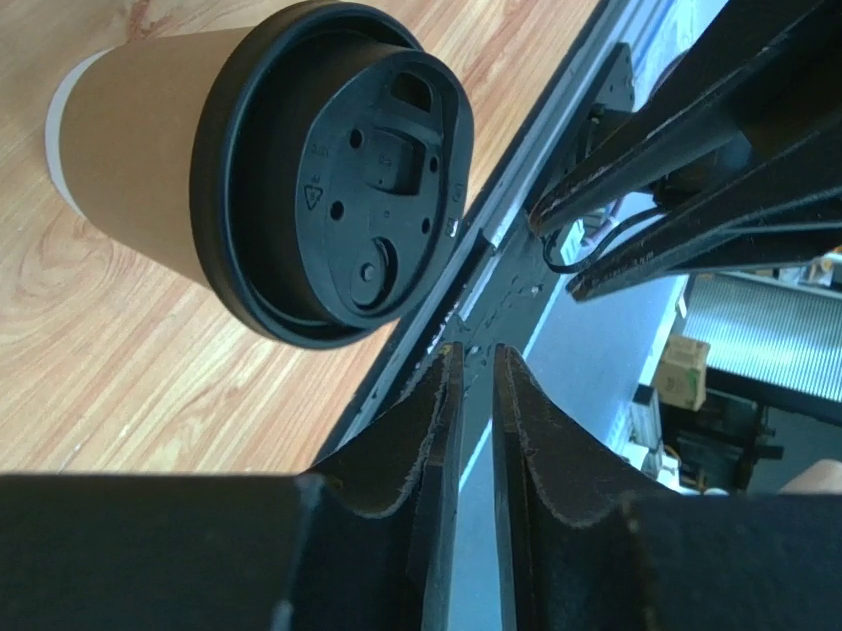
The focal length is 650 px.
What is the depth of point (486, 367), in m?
0.466
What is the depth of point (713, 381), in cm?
419.6
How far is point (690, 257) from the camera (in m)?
0.166
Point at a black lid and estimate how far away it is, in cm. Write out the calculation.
Pixel: (332, 152)
Opposite edges: (295, 344), (362, 6)
Size in the image = sqrt((362 - 295)^2 + (344 - 6)^2) = 345 px
Actual size: about 8.3 cm
Distance = focal length * actual size / size in the image = 650 * 8.3 / 345 = 15.6 cm
